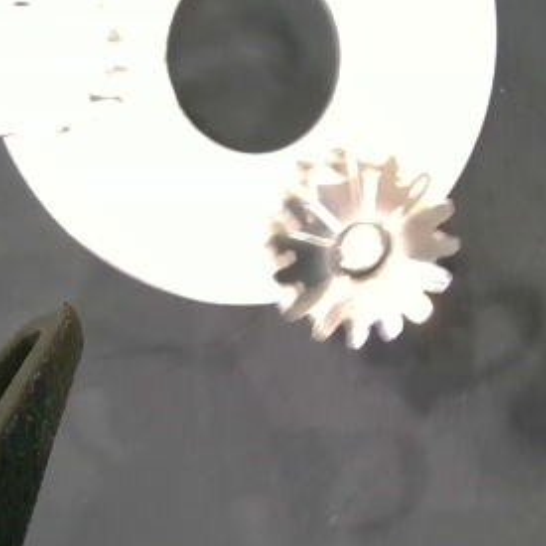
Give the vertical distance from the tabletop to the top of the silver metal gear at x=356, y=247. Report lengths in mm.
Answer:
44 mm
